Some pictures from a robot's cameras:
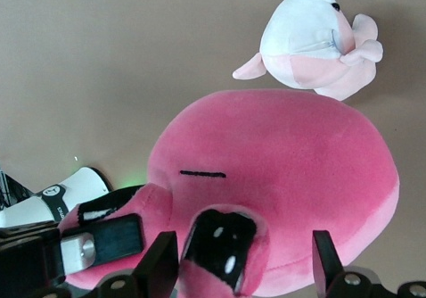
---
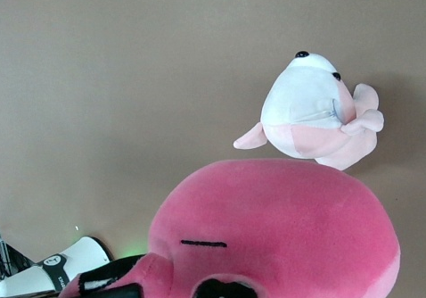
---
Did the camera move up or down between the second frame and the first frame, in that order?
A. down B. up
A
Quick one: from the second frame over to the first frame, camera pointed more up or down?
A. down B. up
A
